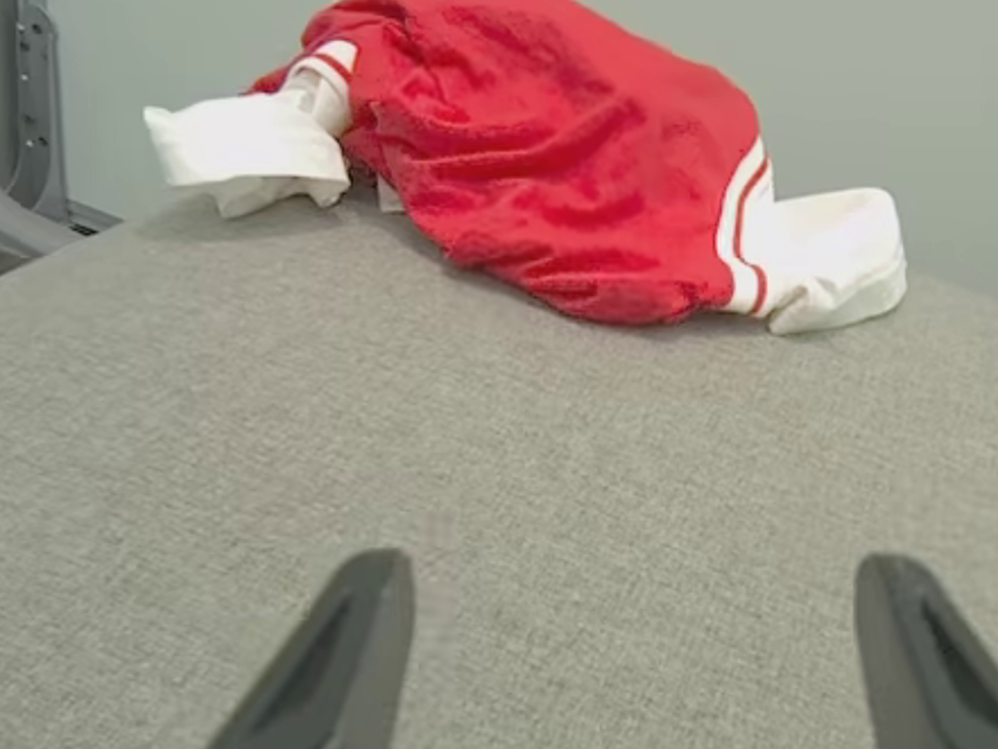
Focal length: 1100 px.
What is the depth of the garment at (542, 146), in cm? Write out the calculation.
Actual size ≈ 24.5 cm
Edges: (279, 69), (902, 252)
Size in pixels = sqrt((902 - 279)^2 + (252 - 69)^2) = 649 px
Depth = focal length * actual size / size in pixels = 1100 * 24.5 / 649 = 41.5 cm
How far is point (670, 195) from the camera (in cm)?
41.0
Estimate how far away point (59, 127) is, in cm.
93.2
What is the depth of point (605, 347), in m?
0.359
